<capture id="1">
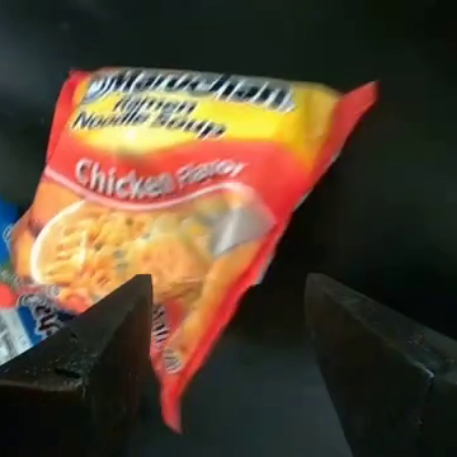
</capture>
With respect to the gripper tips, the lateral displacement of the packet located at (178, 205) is 1.8 cm left.
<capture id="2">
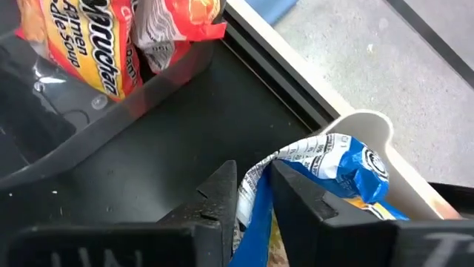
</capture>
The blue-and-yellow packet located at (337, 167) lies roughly 3.3 cm from the fingertips.
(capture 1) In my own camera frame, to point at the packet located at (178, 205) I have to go up.
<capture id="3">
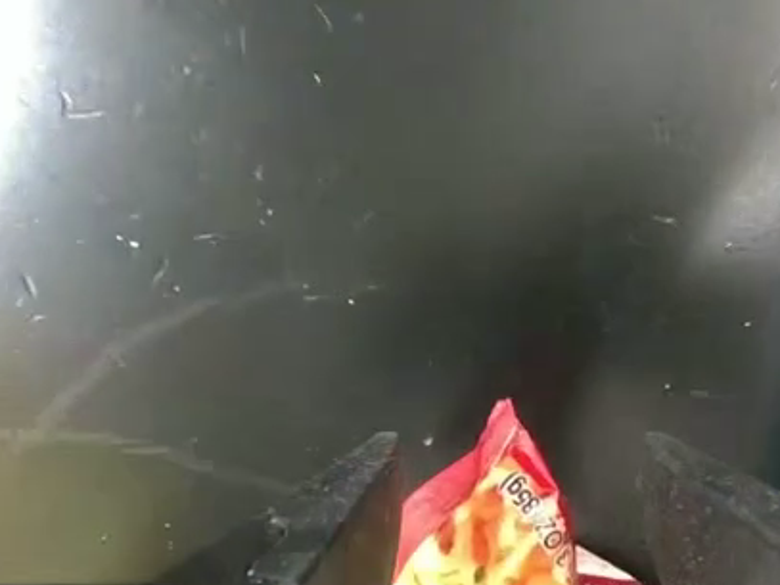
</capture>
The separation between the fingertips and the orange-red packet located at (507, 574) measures 1.9 cm.
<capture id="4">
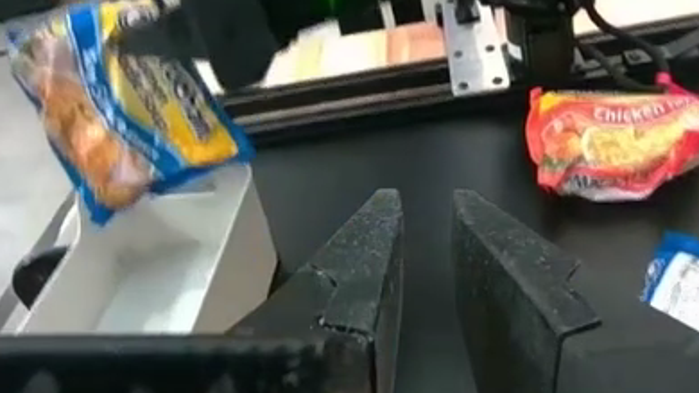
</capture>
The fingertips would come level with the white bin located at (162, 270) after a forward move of 27.4 cm.
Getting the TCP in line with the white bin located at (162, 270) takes 17.0 cm left and 20.5 cm down.
